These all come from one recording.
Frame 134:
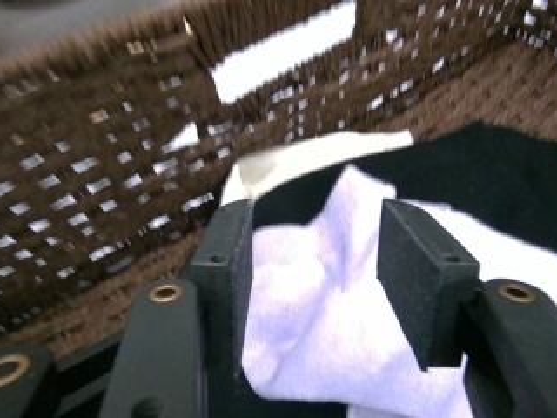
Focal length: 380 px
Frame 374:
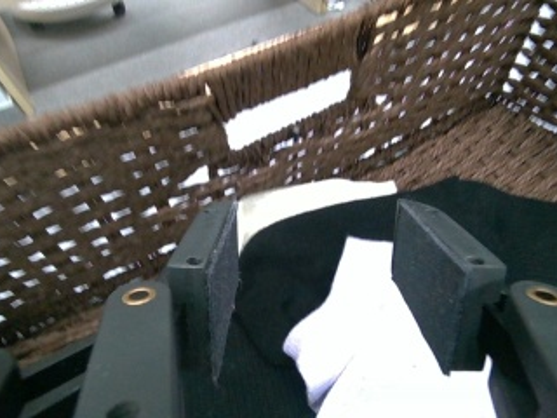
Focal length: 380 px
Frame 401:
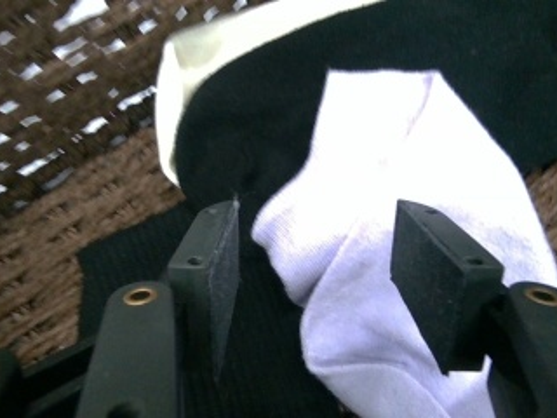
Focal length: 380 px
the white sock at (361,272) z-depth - 97 millimetres
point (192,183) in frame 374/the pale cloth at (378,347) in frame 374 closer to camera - the pale cloth at (378,347) in frame 374
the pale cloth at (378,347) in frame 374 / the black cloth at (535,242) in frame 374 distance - 122 millimetres
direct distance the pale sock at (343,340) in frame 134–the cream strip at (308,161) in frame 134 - 90 millimetres
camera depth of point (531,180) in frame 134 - 191 millimetres
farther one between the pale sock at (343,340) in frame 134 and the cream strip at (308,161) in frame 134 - the cream strip
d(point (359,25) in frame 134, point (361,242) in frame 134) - 104 millimetres
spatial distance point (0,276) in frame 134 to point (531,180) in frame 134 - 254 millimetres
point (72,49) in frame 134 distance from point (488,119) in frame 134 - 223 millimetres
